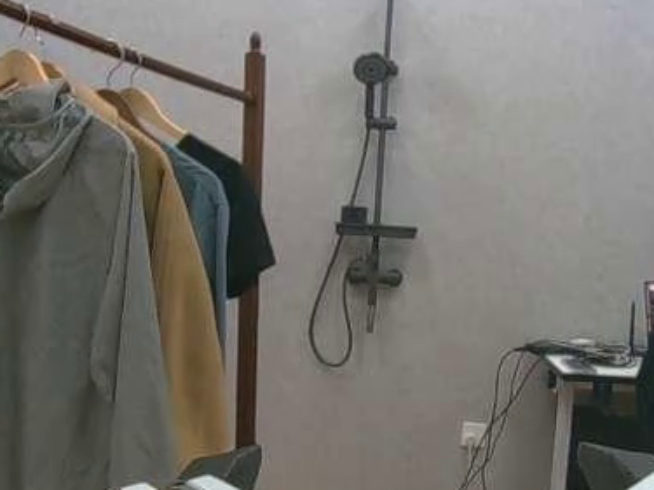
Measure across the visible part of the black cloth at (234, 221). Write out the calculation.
Actual span ≈ 25.5 cm
Endpoints: (209, 146), (255, 281)
Apparent span = √((255 − 209)² + (281 − 146)²) = 143 px
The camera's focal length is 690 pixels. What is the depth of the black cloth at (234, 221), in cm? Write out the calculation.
Depth = focal length × actual span ÷ apparent span = 690 × 25.5 ÷ 143 = 123.0 cm
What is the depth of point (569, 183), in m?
2.441
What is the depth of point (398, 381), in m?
2.522
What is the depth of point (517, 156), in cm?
243.4
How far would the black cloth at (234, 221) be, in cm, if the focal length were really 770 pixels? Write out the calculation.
Depth = focal length × actual span ÷ apparent span = 770 × 25.5 ÷ 143 = 137.3 cm
